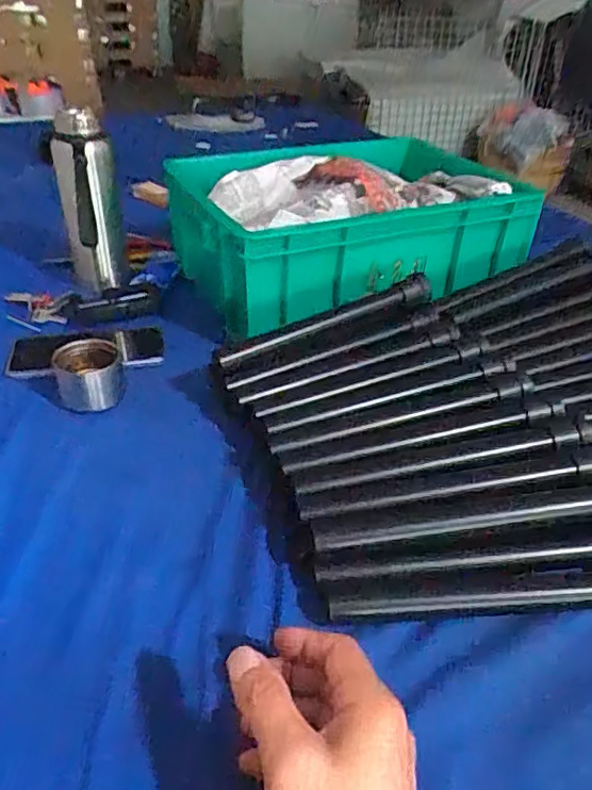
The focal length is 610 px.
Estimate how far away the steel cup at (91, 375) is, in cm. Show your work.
Edge pixels: (87, 338), (87, 413)
Physical span ~ 7.3 cm
Apparent span = 413 - 338 = 75 px
Distance from the camera = focal length * physical span / apparent span = 610 * 7.3 / 75 = 59.4 cm
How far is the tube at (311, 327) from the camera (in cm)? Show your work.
Edge pixels: (218, 358), (427, 283)
Physical span ~ 22.5 cm
Apparent span = sqrt((427 - 218)**2 + (358 - 283)**2) = 222 px
Distance from the camera = focal length * physical span / apparent span = 610 * 22.5 / 222 = 61.8 cm
